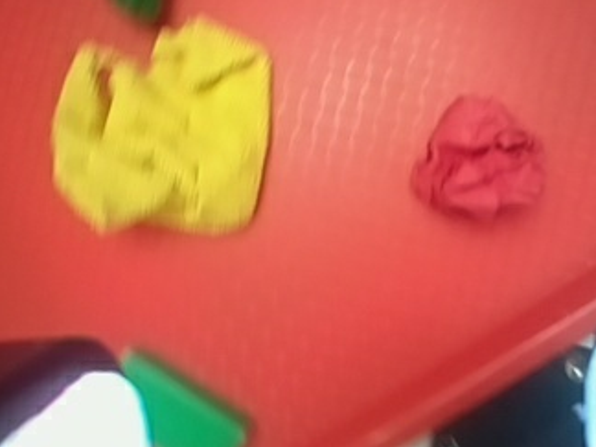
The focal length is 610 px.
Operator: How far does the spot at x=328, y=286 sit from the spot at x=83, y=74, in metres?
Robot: That's roughly 0.141 m.
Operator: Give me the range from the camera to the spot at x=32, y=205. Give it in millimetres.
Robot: Roughly 292 mm from the viewpoint.
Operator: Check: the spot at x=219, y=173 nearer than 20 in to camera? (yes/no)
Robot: Yes.
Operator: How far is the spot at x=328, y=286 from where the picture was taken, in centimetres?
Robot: About 26.6 cm.
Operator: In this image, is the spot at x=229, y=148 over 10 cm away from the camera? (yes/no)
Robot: Yes.
